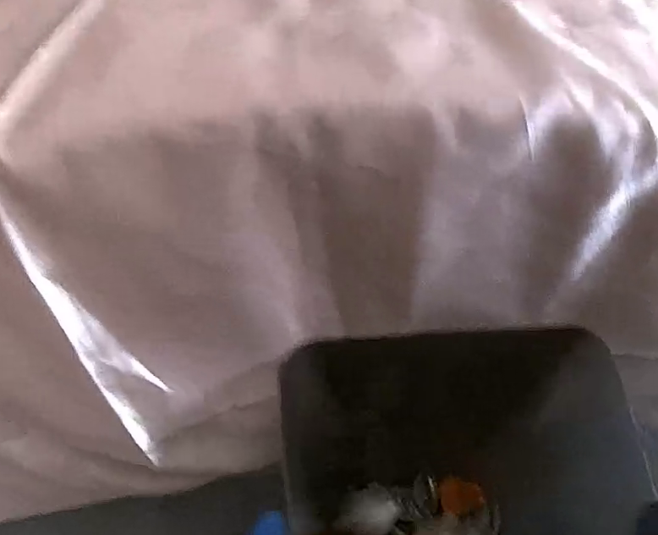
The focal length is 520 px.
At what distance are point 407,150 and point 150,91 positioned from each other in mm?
90

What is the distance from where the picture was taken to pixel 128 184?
17.0cm

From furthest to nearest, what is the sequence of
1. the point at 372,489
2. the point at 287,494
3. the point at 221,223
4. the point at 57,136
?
the point at 372,489 > the point at 287,494 > the point at 221,223 > the point at 57,136

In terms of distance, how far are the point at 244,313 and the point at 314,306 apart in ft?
0.11

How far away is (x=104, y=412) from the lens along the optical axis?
0.806 feet

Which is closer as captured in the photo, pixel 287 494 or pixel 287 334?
pixel 287 494

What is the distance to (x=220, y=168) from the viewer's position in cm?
17.1

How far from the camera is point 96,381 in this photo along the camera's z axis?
0.751 ft

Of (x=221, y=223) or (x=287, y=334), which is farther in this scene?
(x=287, y=334)

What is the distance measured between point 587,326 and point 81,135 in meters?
0.27

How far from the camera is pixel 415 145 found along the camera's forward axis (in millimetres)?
170

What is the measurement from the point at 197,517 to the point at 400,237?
0.34 meters

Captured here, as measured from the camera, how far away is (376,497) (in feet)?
1.29

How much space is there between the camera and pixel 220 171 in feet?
0.56

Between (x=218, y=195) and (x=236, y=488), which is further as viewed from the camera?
(x=236, y=488)

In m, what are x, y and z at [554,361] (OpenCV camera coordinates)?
(0.140, 0.057, 0.300)

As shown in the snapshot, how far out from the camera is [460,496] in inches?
15.85

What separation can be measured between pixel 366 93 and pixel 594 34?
0.438 ft

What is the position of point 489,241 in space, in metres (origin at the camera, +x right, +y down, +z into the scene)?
(0.066, -0.012, 0.212)

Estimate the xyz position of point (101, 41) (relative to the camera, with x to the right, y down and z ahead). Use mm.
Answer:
(-102, -99, 194)

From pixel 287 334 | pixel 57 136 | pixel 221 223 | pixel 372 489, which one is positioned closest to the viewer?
pixel 57 136

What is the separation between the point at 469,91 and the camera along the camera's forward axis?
0.16 m

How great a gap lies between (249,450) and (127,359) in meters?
0.11
